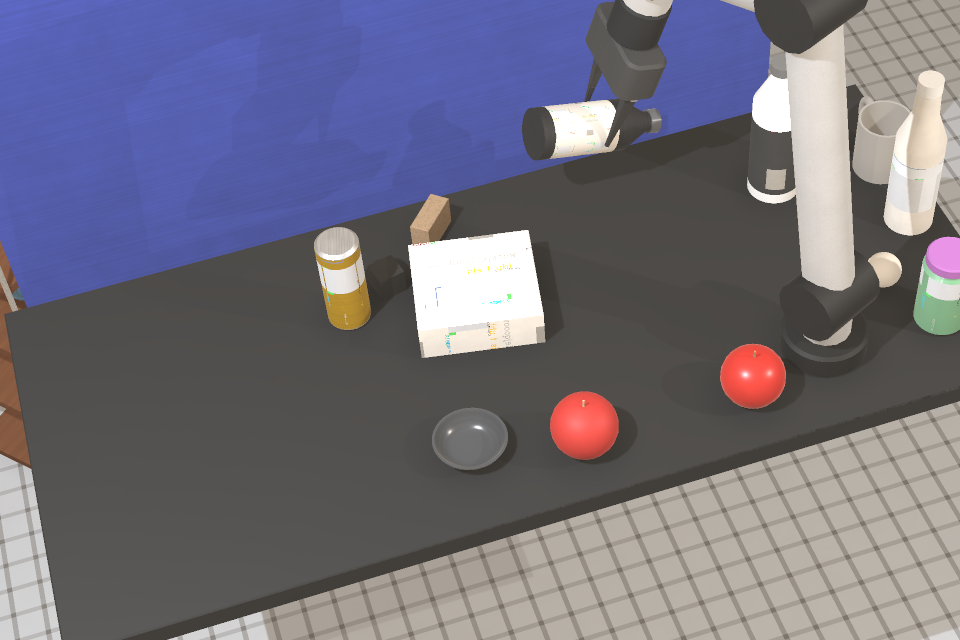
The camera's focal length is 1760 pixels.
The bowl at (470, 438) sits 202cm from the camera.
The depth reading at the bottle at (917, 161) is 208cm.
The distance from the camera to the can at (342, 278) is 207cm.
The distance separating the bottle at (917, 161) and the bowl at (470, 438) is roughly 63cm.
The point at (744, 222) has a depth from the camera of 221cm.
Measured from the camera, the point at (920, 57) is 369cm away.
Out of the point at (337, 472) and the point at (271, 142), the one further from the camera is the point at (271, 142).
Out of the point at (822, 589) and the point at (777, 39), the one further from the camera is the point at (822, 589).
